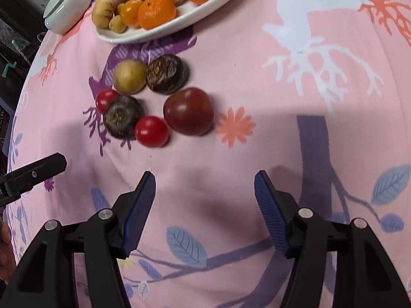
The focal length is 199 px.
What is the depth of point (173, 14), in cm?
19.5
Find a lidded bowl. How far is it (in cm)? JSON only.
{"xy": [67, 7], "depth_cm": 30.2}
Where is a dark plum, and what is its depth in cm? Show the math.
Location: (189, 111)
Edge pixels: (163, 111), (214, 111)
Apparent size = 214 − 163 = 51 px
Real size ≈ 4.0 cm
Distance = focal length × real size / apparent size = 199 × 4.0 / 51 = 15.6 cm
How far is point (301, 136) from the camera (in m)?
0.137
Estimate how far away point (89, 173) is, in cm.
20.1
